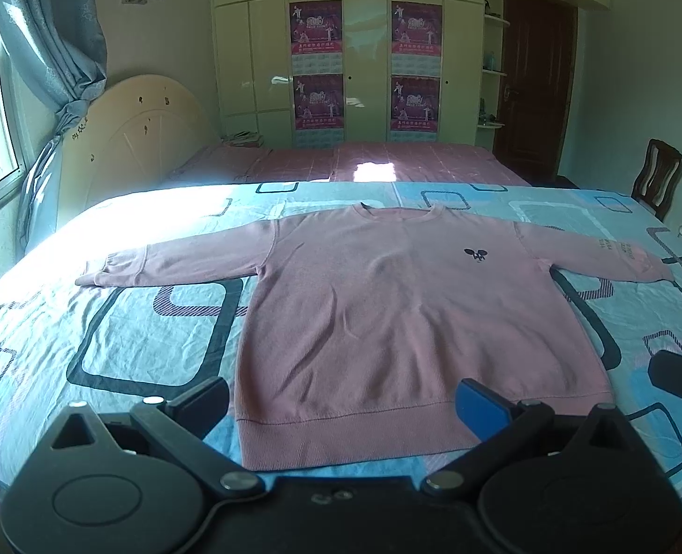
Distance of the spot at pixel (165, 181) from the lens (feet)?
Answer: 5.4
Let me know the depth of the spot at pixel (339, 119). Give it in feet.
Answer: 8.5
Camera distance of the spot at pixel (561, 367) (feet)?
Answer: 1.2
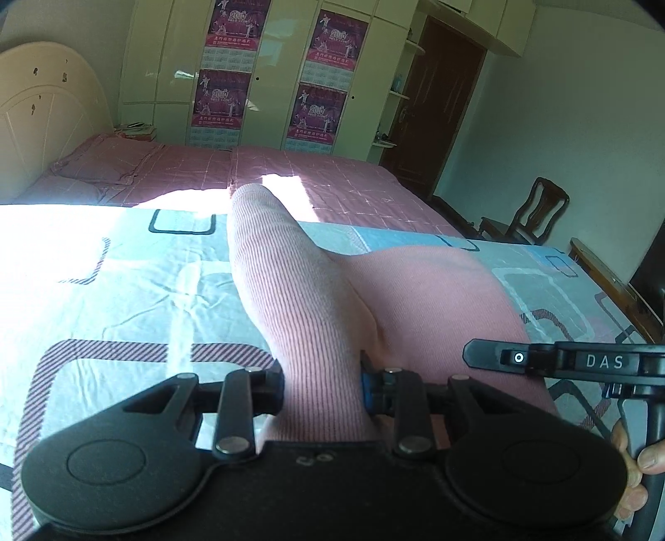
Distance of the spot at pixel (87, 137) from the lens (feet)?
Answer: 4.1
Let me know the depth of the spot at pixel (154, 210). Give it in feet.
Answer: 1.5
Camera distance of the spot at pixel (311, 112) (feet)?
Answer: 7.0
